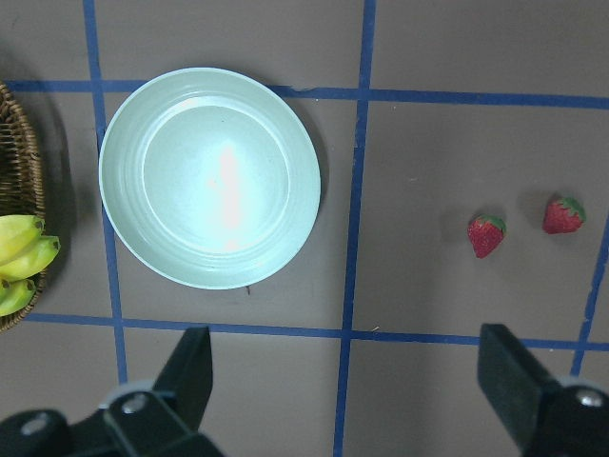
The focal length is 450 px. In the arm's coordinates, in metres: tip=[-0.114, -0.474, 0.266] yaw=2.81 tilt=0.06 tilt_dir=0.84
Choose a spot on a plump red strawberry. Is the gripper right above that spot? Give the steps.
Plump red strawberry: at (487, 228)
Spot straight below the gripper: (337, 194)
Error right in the image ≈ 0.132 m
Error up in the image ≈ -0.028 m
Image right, in the arm's axes = (cos(yaw), sin(yaw)) = (cos(2.81), sin(2.81)) = (-0.946, 0.326)
Image up, in the arm's axes = (-sin(yaw), cos(yaw)) = (-0.326, -0.946)
Move = error right × image right + error up × image up = 0.132 × (-0.946, 0.326) + (-0.028) × (-0.326, -0.946) = (-0.116, 0.070) m
New position = tip + move = (-0.114, -0.474) + (-0.116, 0.070) = (-0.230, -0.404) m
Distance to move = √((-0.116)² + 0.070²) = 0.135 m
Lined up (within 0.02 m)? 0.135 ≥ 0.02, so no
